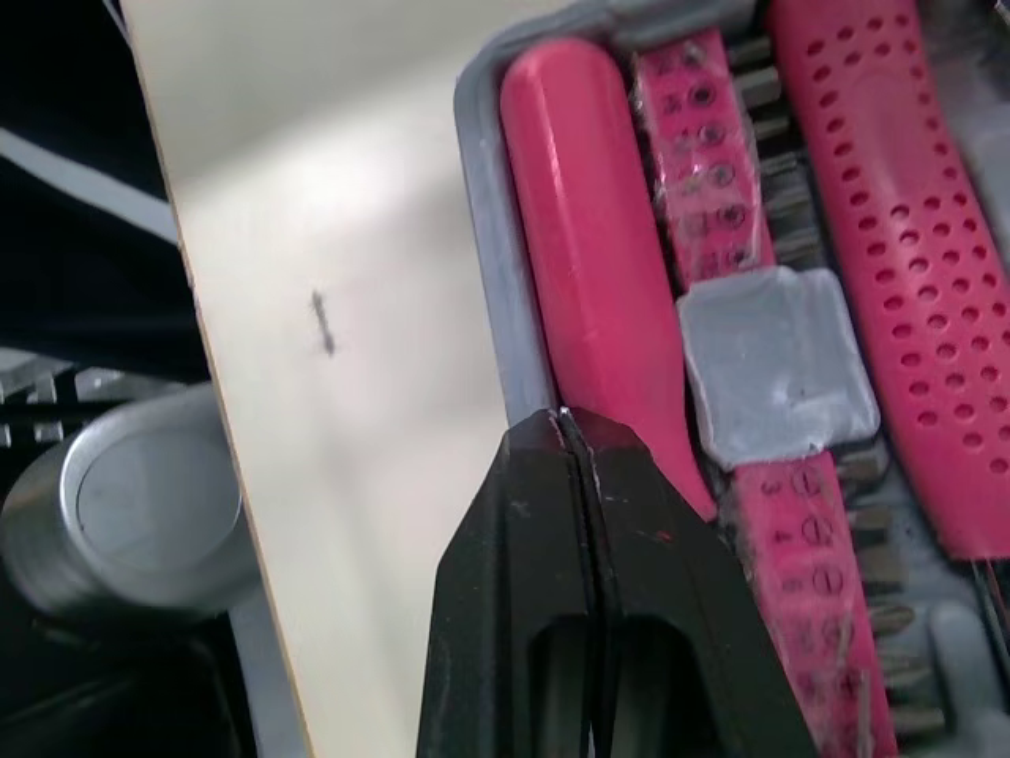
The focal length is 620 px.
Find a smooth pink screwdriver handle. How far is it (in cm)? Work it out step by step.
Location: (611, 327)
Edge pixels: (538, 298), (665, 273)
Apparent size = sqrt((665 - 538)**2 + (298 - 273)**2) = 129 px
Real size ~ 2.3 cm
Depth = focal length * real size / apparent size = 620 * 2.3 / 129 = 11.1 cm
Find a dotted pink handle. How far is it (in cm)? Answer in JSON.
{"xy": [923, 277], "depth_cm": 10.4}
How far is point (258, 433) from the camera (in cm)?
15.5
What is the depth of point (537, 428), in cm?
9.2
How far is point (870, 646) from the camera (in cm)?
9.9
